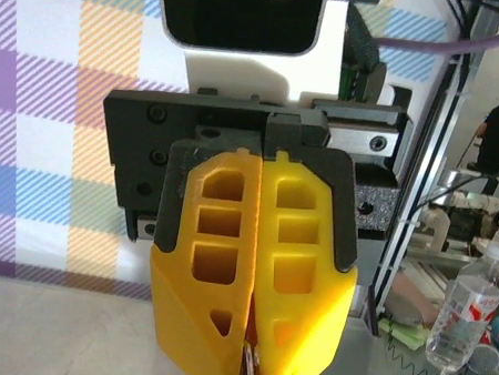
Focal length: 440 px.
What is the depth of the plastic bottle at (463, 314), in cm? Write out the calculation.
Physical size: about 22.5 cm
Opposite edges: (437, 367), (498, 245)
Apparent size = sqrt((498 - 437)^2 + (367 - 245)^2) = 136 px
Depth = focal length * physical size / apparent size = 440 * 22.5 / 136 = 72.8 cm
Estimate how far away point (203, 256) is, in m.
0.11
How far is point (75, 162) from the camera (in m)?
0.71
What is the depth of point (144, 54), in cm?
64.3
